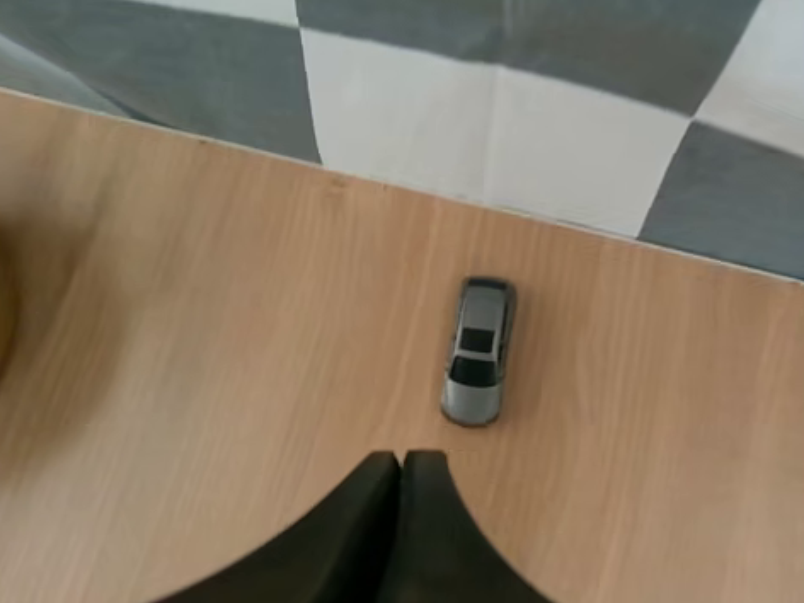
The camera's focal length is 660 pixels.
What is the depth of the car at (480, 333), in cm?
28.5
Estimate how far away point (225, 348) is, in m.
0.302
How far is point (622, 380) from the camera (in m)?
0.301
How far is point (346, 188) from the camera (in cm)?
32.0
